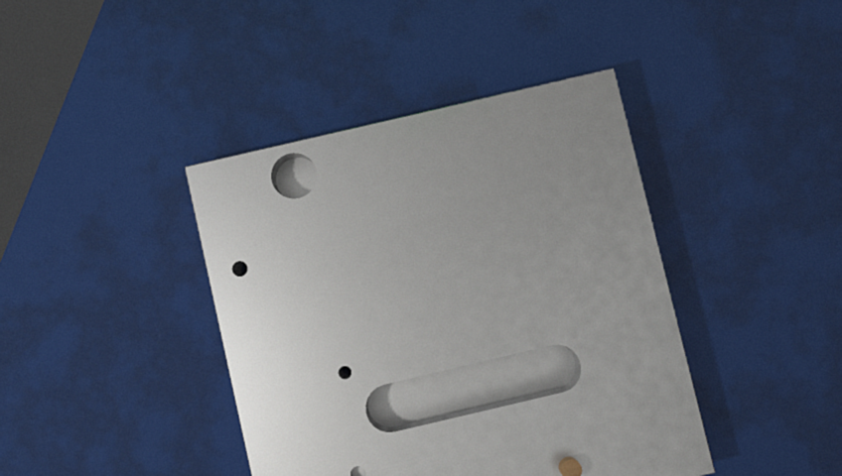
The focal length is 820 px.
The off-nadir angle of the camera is 3°.
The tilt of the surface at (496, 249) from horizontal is 0°.
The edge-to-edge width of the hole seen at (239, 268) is 0.7 cm.
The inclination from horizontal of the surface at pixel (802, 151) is 0°.
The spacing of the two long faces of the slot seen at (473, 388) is 2.2 cm.
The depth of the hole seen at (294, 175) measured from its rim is 1.3 cm.
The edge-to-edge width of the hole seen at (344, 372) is 0.6 cm.
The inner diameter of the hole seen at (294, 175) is 2.1 cm.
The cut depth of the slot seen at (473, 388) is 1.4 cm.
